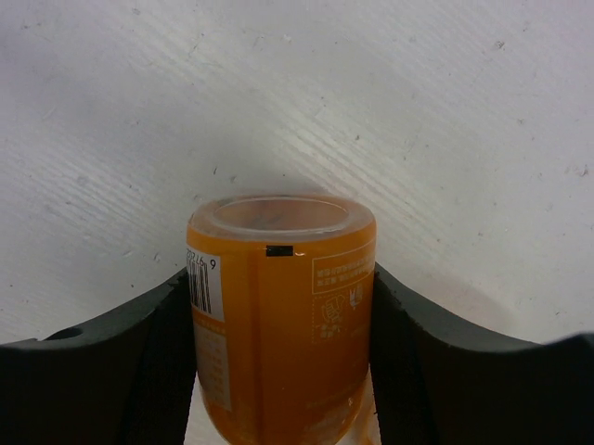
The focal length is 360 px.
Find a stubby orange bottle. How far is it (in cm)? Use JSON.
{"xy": [279, 324], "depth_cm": 9.6}
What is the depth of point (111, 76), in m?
0.13
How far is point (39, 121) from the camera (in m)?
0.13
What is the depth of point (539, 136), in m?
0.16
